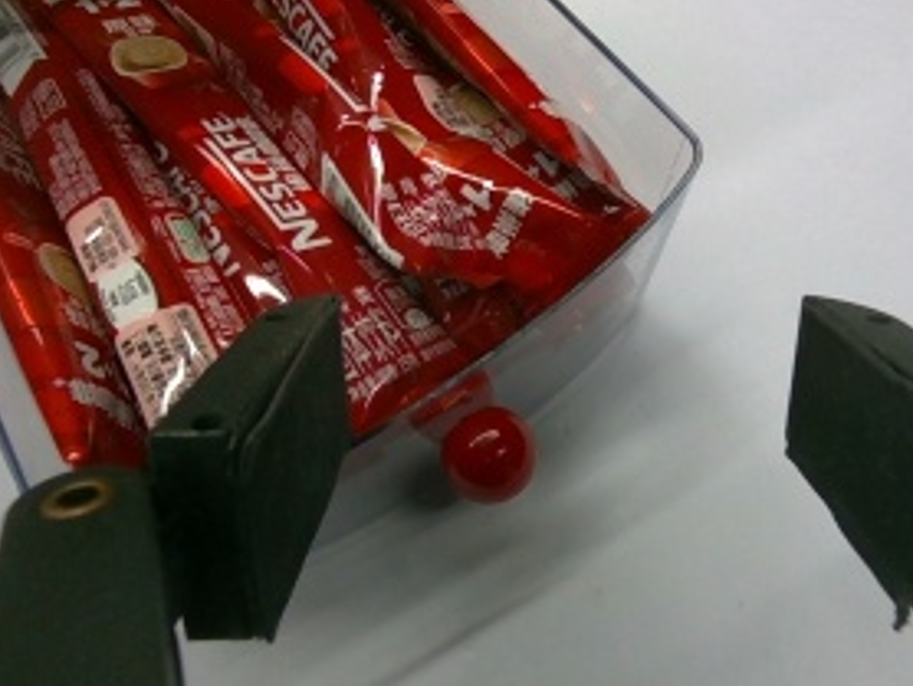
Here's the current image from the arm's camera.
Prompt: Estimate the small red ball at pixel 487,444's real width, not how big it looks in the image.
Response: 1.6 centimeters

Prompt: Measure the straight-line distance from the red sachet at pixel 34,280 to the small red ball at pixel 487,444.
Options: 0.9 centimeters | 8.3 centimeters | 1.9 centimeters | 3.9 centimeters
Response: 8.3 centimeters

